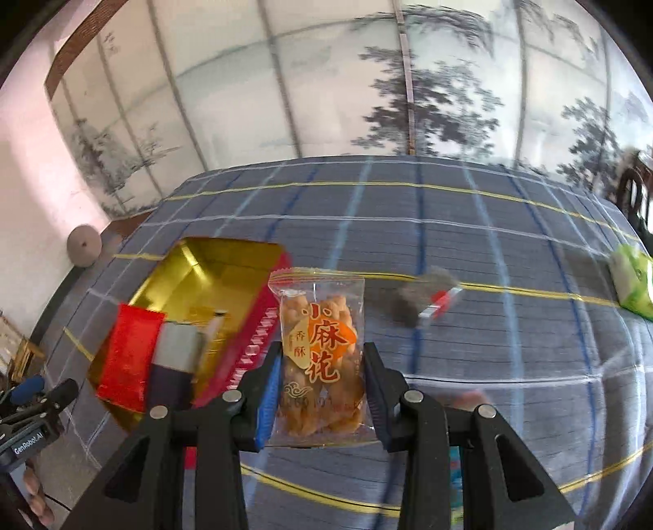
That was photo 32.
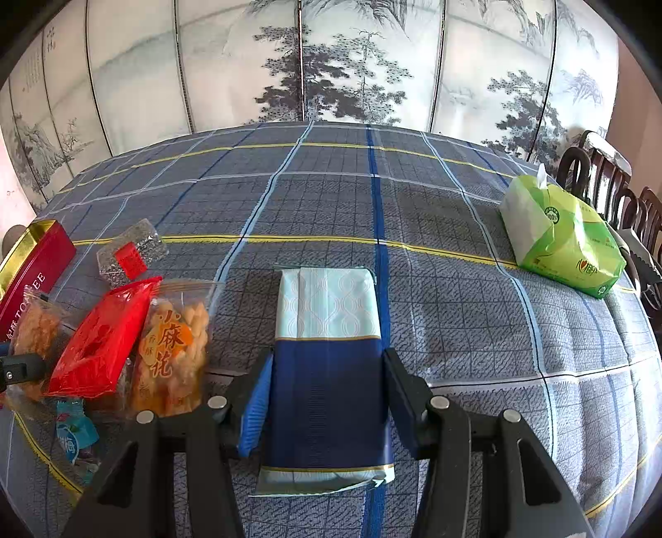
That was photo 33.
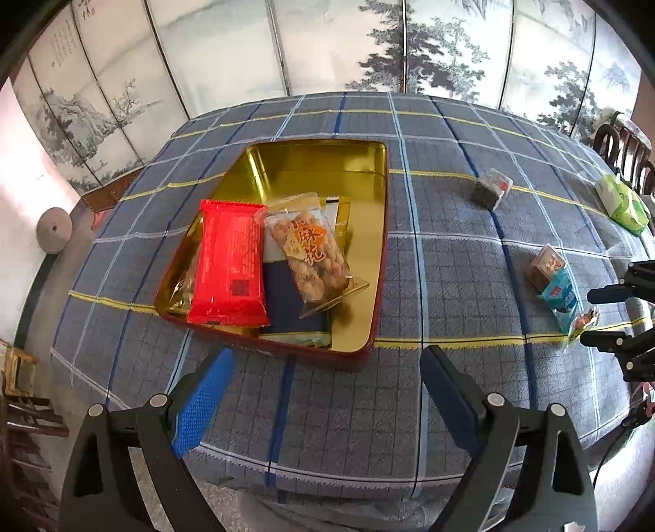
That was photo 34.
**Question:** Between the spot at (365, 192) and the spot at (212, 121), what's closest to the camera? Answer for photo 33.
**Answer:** The spot at (365, 192).

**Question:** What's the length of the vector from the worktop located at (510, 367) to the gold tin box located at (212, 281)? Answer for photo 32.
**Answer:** 13.8 inches.

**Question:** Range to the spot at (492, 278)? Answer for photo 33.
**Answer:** 6.4 inches.

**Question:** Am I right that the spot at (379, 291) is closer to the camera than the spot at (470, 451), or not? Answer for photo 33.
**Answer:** No.

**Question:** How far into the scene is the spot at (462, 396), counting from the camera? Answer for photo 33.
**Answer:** 4.3 inches.

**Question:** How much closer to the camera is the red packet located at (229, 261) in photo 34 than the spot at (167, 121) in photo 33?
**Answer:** 22.6 inches.

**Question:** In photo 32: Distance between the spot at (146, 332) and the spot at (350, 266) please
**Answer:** 9.3 inches.

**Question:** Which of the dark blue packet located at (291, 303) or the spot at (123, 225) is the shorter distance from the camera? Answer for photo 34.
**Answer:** The dark blue packet located at (291, 303).

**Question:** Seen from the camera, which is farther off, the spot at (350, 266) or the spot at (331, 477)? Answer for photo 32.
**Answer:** The spot at (350, 266).

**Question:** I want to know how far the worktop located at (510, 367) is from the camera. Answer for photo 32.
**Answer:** 6.6 inches.

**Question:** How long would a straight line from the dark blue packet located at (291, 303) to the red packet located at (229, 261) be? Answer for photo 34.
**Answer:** 2.3 inches.

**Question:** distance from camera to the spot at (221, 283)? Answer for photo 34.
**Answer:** 6.9 inches.

